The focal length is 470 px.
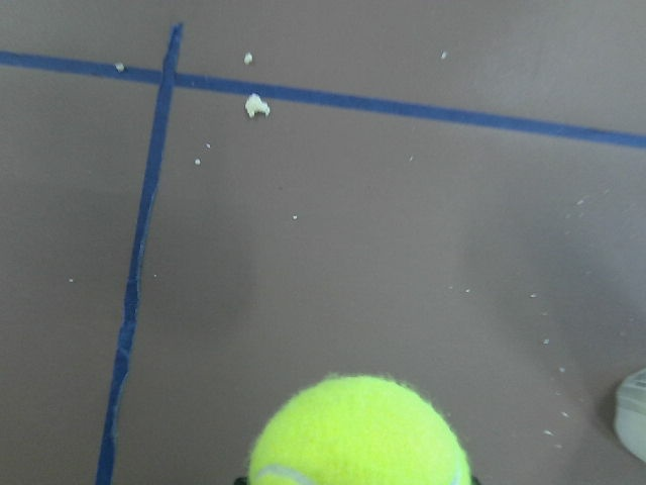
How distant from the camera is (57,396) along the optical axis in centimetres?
29.0

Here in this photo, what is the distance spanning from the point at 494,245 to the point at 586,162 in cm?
9.2

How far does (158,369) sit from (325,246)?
0.131m

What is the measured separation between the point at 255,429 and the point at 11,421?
0.149 meters

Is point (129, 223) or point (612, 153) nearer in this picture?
point (129, 223)

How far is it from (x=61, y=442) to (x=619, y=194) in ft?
1.321

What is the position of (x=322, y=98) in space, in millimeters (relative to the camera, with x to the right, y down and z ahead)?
(-1, -101, 324)

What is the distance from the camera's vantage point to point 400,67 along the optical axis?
1.083 feet

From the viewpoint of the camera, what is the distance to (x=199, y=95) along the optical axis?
0.319 m

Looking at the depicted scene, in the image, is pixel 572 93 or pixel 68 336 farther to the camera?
pixel 572 93

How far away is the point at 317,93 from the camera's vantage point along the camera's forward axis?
324mm

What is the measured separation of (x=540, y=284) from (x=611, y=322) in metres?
0.055

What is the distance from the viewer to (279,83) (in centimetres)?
32.3

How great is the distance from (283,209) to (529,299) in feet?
0.579

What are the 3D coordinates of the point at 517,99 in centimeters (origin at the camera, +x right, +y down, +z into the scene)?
(13.7, -10.3, 33.3)

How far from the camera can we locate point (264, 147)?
1.040 ft

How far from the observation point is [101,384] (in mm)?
293

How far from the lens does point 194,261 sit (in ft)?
1.001

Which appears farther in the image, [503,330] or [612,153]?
[612,153]

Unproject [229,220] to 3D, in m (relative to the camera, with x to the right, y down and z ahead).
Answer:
(-0.062, -0.016, 0.310)

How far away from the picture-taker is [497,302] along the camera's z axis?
1.033 ft
